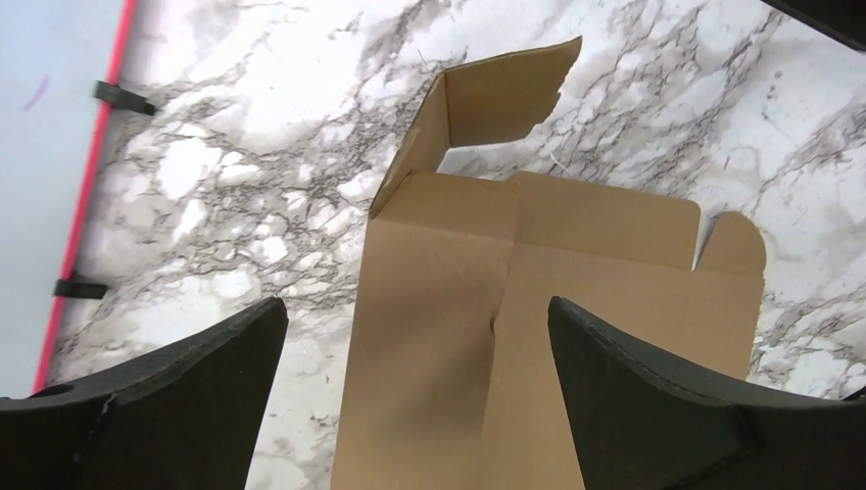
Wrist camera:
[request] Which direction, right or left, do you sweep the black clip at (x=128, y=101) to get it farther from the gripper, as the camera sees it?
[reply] left
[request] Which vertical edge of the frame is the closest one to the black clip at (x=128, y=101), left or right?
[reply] left
